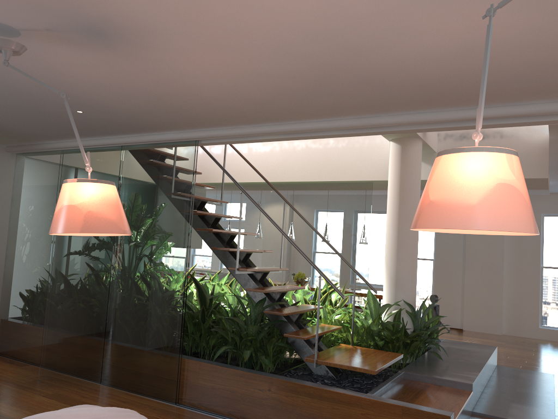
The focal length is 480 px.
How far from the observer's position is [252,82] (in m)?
2.86

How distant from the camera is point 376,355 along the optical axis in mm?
4080

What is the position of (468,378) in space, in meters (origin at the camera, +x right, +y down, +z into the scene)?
(1.63, 1.45, 4.16)

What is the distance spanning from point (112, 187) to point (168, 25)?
770mm

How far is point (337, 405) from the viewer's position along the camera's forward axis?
3477 mm

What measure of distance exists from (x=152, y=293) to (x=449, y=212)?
3500 mm

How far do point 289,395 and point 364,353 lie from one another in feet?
2.66

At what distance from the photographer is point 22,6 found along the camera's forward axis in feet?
6.82

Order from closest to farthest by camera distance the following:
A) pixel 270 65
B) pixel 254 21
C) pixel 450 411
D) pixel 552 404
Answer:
1. pixel 254 21
2. pixel 270 65
3. pixel 450 411
4. pixel 552 404

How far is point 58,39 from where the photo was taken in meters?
2.40

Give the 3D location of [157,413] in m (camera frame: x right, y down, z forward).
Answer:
(-0.98, 1.64, 3.89)

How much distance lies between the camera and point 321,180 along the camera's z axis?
6.21m

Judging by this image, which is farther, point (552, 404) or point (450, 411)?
point (552, 404)

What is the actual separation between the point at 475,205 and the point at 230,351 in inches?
130

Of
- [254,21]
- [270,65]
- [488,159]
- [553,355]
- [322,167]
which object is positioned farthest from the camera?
[553,355]

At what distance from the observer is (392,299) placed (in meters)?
4.79

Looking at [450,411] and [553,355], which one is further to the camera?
[553,355]

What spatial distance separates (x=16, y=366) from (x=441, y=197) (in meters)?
5.06

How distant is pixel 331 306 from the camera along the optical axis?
529 centimetres

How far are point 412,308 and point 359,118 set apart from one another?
2.21 m

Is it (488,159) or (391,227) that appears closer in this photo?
(488,159)

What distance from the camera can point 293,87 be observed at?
2.89m

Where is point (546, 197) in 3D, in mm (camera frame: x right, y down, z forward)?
(5051, -221, 9132)
